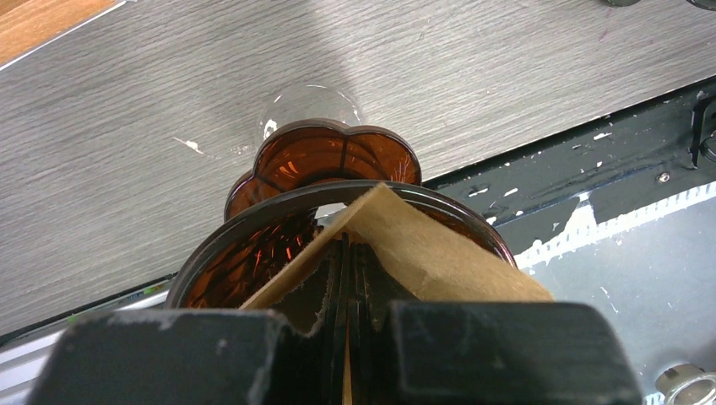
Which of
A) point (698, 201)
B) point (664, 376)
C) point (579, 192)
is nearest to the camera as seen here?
point (579, 192)

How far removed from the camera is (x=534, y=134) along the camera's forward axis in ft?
1.052

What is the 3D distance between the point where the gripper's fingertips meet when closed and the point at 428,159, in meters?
0.187

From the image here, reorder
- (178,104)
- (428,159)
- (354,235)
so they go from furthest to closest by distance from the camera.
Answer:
(428,159) → (178,104) → (354,235)

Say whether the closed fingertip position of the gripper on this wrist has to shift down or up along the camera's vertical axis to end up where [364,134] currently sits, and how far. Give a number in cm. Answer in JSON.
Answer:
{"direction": "up", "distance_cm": 4.7}

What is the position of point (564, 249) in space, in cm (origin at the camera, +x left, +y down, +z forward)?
(-21.9, 4.9, 38.4)

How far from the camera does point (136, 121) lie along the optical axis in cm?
26.6

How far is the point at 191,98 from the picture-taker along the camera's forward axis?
0.868 feet

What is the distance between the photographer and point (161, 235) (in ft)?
1.018

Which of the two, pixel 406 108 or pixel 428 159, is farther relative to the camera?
pixel 428 159

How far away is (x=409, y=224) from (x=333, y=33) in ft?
0.654

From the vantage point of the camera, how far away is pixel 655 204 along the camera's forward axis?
37.5cm

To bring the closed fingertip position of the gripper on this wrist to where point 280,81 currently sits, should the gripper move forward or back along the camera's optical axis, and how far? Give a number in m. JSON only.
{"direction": "forward", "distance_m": 0.120}

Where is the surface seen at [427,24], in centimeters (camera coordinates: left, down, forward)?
(-5.1, -13.1, 26.6)

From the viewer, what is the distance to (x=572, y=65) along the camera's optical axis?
0.297m

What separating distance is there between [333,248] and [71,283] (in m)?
0.326

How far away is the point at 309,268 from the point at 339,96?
0.666ft

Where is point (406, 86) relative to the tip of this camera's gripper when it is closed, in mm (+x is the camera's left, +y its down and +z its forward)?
(-41, -110, 135)

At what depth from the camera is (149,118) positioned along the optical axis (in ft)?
0.874

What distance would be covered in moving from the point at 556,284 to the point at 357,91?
1.022ft

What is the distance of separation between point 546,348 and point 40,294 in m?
0.417

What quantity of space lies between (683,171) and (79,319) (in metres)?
0.602

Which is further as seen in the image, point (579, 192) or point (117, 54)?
point (579, 192)

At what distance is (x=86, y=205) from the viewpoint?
288 mm

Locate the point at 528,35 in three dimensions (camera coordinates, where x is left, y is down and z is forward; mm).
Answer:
(-133, -130, 281)

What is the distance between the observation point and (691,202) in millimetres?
382

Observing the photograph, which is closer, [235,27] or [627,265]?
[235,27]
